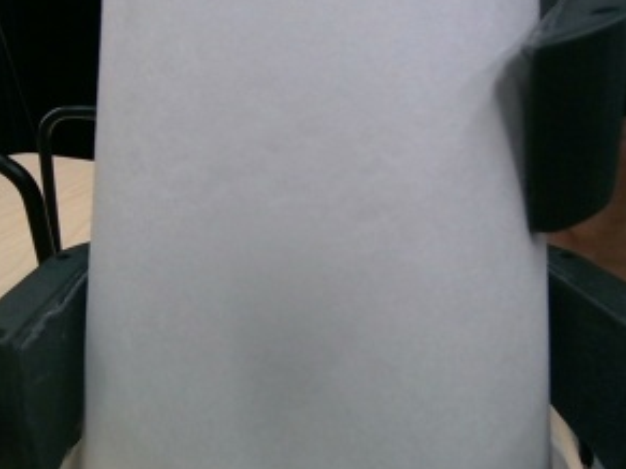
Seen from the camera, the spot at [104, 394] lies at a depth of 6.3 cm.
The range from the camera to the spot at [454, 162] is 5.5 cm.
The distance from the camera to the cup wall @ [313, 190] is 5.3 cm.
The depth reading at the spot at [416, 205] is 5.4 cm.
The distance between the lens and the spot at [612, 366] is 6.5 cm.
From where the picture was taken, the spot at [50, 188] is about 23.5 cm away.
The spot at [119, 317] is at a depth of 6.0 cm.
